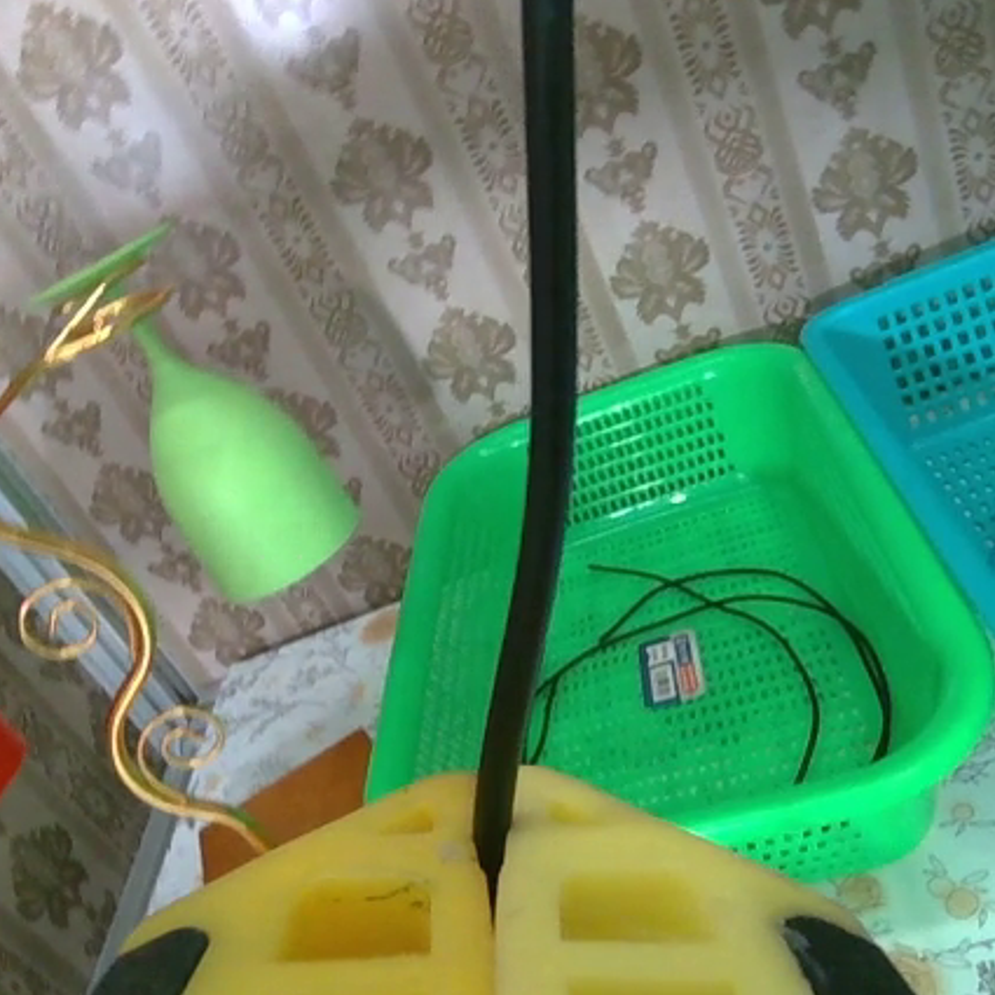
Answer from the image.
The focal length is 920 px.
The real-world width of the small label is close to 3 cm.
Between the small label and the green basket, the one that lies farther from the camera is the green basket.
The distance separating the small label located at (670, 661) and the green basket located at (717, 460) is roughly 17 cm.
